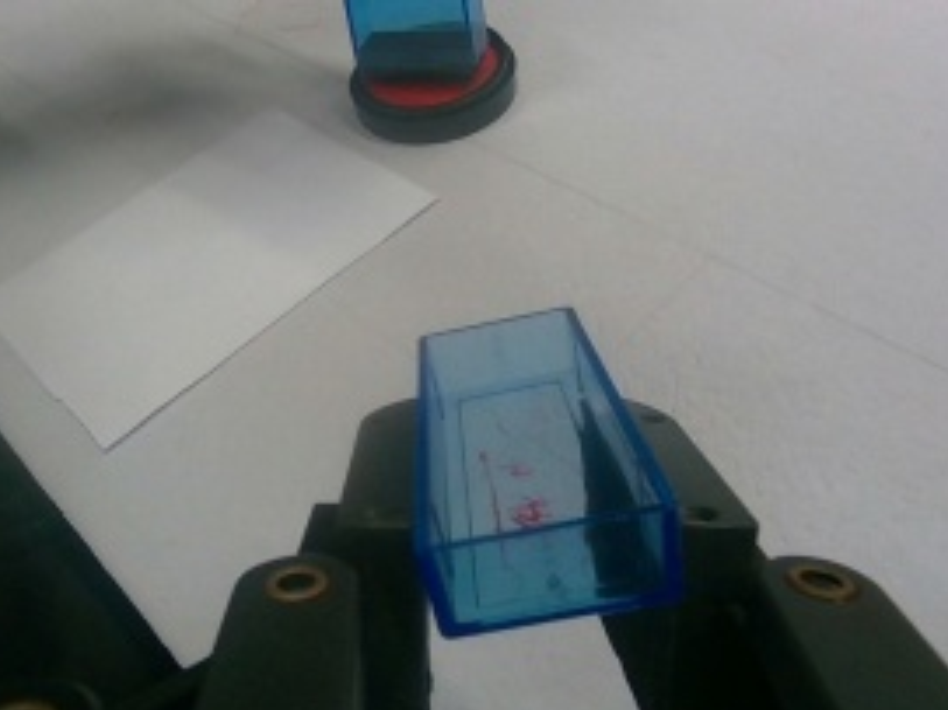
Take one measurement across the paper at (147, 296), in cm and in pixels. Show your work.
True size ≈ 14.5 cm
Endpoints: (39, 378), (343, 148)
Size in pixels = √((343 − 39)² + (378 − 148)²) = 381 px
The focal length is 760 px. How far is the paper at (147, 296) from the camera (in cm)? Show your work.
Depth = focal length × true size / size in pixels = 760 × 14.5 / 381 = 28.9 cm
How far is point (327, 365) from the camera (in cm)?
24.5
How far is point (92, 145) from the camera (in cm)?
33.7
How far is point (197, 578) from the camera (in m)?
0.208
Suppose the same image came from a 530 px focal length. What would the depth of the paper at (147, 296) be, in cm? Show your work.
Depth = focal length × true size / size in pixels = 530 × 14.5 / 381 = 20.2 cm
